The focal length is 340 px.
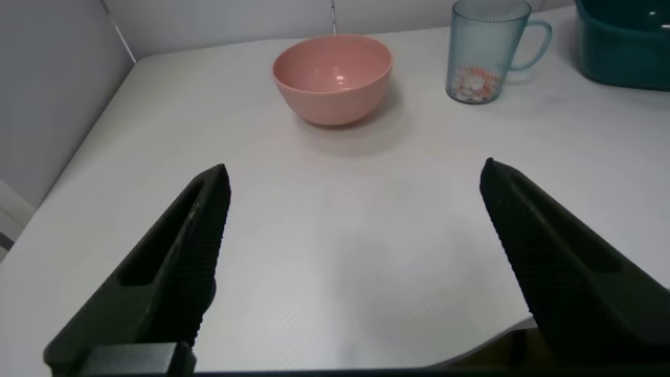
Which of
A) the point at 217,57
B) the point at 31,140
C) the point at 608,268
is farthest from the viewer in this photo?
the point at 217,57

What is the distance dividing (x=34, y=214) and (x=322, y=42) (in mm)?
409

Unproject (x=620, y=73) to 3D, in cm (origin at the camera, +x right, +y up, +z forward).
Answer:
(36.0, 14.0, 41.3)

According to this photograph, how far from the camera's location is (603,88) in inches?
17.17

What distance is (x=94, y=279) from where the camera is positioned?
313mm

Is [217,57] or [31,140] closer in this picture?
[31,140]

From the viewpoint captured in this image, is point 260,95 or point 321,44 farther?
point 260,95

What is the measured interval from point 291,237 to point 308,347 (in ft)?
0.337

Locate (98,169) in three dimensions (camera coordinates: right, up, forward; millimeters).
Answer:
(-292, 23, 427)

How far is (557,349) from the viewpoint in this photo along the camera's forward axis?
8.1 cm

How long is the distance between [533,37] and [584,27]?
6.00 inches

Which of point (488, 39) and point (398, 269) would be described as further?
point (488, 39)

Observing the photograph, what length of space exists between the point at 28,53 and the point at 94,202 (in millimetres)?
209

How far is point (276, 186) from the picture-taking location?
1.217ft

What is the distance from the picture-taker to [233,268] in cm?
30.4

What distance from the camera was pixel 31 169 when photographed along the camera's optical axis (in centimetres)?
38.8

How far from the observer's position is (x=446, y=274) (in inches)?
10.98

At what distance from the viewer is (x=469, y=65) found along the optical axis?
40.4 cm

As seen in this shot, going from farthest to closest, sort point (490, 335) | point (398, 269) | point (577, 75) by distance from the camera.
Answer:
point (577, 75) > point (398, 269) > point (490, 335)

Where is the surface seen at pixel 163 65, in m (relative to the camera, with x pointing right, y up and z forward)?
(-0.305, 0.226, 0.623)

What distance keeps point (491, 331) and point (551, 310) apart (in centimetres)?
19.0

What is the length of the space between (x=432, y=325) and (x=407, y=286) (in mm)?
35

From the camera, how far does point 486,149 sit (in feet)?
1.242
